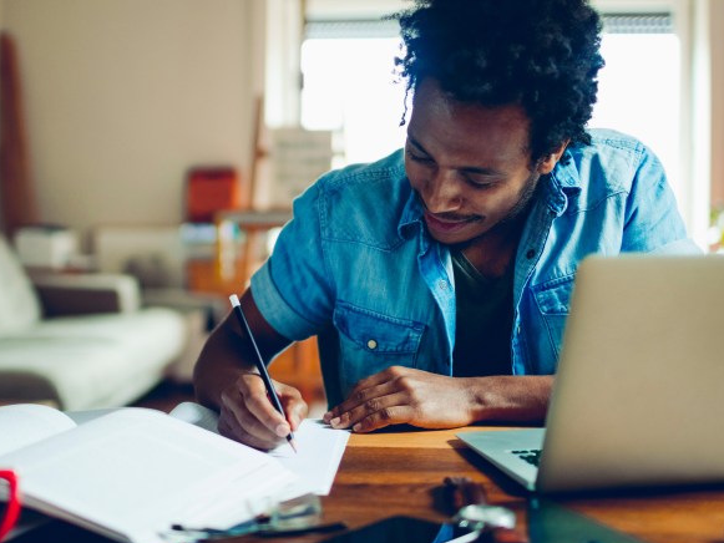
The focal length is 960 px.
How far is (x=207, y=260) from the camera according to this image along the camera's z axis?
15.8 ft

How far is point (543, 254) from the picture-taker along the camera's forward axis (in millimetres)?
1482

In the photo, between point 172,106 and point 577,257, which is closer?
point 577,257

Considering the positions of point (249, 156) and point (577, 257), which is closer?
point (577, 257)

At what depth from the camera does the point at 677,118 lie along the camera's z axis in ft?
16.4

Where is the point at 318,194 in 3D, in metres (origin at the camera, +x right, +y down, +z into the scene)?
(-0.07, -0.12, 1.55)

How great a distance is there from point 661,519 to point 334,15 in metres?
4.49

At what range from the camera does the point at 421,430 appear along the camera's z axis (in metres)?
1.20

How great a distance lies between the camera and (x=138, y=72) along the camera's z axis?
4898 mm

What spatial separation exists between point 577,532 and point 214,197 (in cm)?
419

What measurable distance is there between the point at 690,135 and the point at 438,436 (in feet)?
13.9

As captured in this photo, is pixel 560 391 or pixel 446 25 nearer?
pixel 560 391

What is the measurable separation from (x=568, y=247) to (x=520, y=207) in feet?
0.32

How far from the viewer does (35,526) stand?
2.56 feet

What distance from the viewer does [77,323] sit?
4.04m

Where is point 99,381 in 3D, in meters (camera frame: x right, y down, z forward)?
(-0.93, 0.39, 3.34)

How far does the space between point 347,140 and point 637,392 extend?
4.14m

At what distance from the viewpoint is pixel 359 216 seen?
4.98ft

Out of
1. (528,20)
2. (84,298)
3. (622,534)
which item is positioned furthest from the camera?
(84,298)

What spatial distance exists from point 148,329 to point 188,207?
1.01 m

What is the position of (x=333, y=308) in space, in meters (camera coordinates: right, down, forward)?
(-0.05, 0.06, 1.56)

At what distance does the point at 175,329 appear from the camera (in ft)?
14.2

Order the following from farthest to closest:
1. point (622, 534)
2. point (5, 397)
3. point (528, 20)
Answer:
point (5, 397) → point (528, 20) → point (622, 534)
